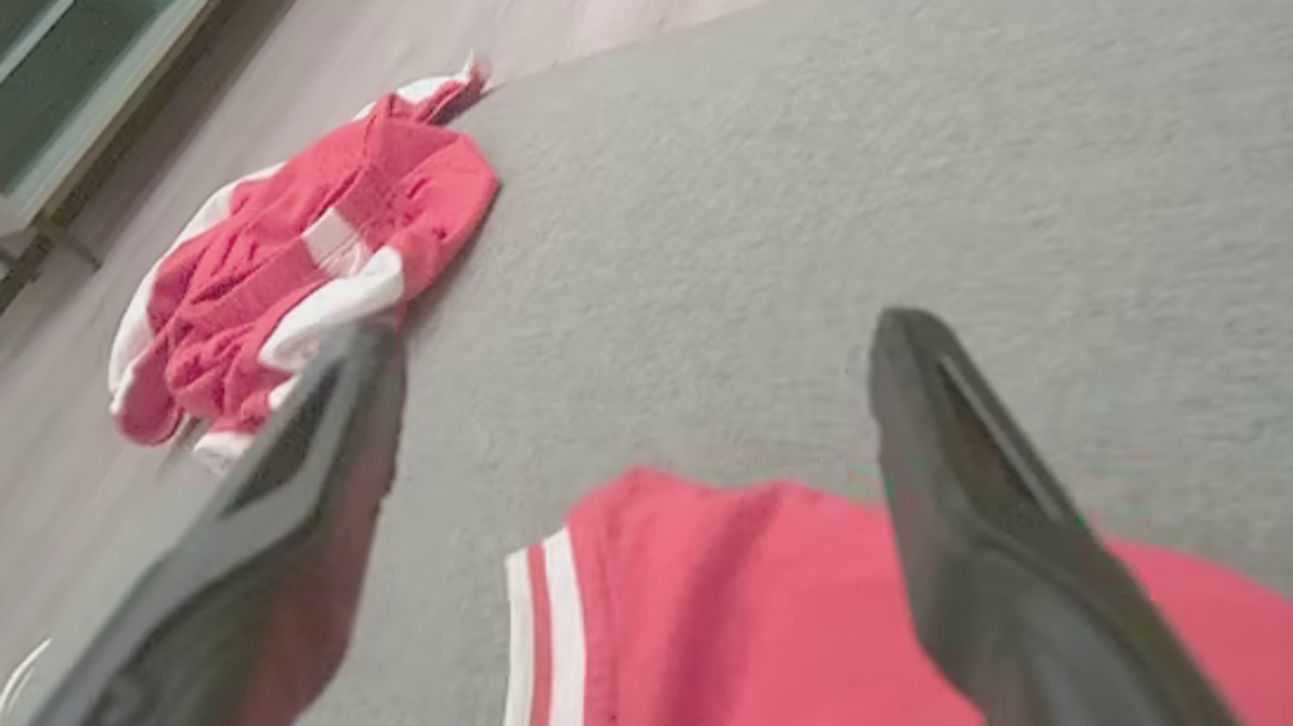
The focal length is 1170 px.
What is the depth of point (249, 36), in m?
2.521
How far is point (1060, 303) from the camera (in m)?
0.241
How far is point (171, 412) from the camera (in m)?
0.514
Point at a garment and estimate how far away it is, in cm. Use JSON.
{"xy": [322, 240], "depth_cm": 45.0}
